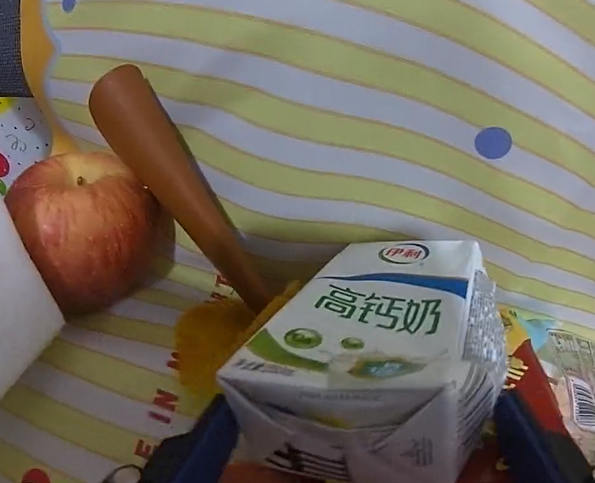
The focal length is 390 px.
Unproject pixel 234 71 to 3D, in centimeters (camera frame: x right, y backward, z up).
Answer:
(-2.6, -13.7, 6.5)

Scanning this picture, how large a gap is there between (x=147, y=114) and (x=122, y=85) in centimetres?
1.7

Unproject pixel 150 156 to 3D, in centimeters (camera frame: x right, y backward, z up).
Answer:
(-5.9, -14.6, 3.5)

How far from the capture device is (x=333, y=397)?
8.7 centimetres

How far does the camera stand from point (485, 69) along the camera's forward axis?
117 millimetres

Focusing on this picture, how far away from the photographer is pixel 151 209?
0.564ft

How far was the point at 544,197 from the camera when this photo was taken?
14.6 cm

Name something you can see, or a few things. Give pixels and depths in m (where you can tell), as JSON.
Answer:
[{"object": "clear wrapper", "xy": [592, 379]}, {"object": "brown-handled brush", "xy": [176, 190], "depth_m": 0.152}, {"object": "apple", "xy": [82, 234], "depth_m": 0.142}]

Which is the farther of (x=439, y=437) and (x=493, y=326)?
(x=493, y=326)

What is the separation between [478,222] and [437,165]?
0.124 ft

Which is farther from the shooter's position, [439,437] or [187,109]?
[187,109]

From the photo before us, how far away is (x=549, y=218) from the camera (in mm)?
154

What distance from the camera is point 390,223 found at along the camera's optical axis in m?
0.173

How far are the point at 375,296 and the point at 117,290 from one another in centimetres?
11.9

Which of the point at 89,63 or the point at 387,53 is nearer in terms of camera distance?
the point at 387,53

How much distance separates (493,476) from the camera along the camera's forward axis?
0.085 m

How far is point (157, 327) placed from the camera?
169 millimetres
